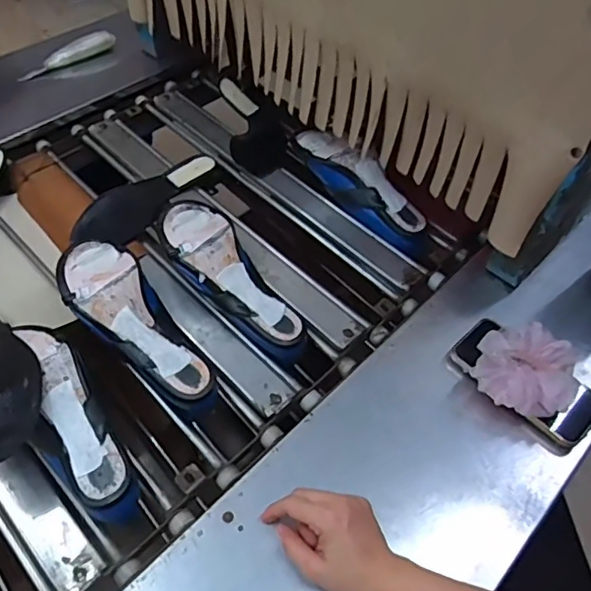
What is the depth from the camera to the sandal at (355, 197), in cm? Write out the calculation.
Opposite edges: (305, 130), (427, 253)
True size parallel to the image plane: about 26.0 cm
Size in the image = sqrt((427 - 305)^2 + (253 - 130)^2) = 173 px
Focal length: about 550 px
Depth = focal length * true size / size in the image = 550 * 26.0 / 173 = 82.7 cm
